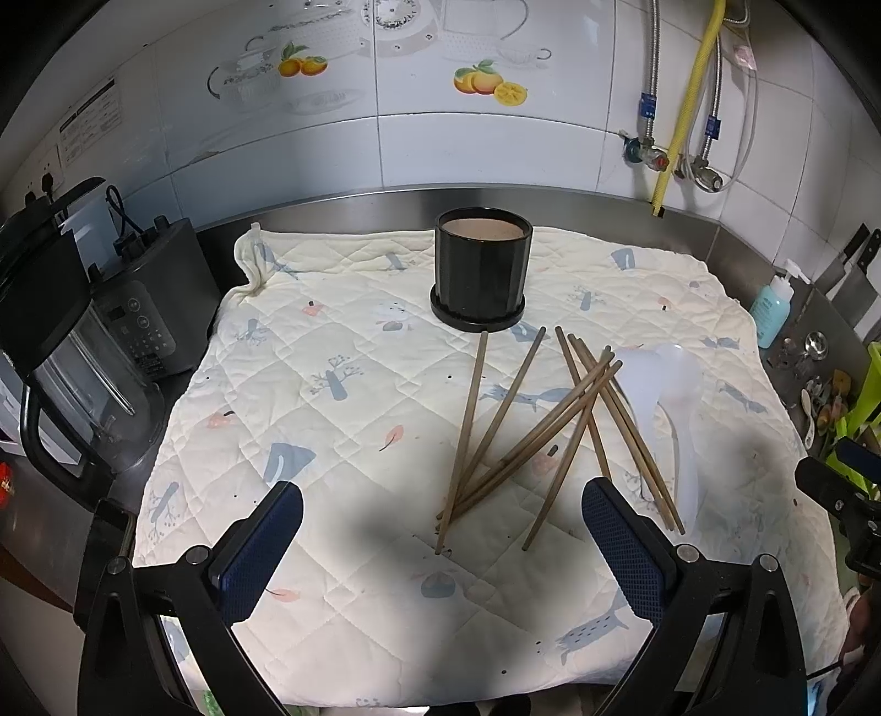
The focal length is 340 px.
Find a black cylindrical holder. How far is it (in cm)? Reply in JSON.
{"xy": [482, 247], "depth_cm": 29.9}
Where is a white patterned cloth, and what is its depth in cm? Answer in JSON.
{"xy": [331, 384], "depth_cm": 32.2}
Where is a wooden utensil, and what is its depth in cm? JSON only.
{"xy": [482, 346], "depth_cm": 35.5}
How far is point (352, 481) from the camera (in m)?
0.256
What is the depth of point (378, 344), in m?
0.359
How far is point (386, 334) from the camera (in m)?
0.370
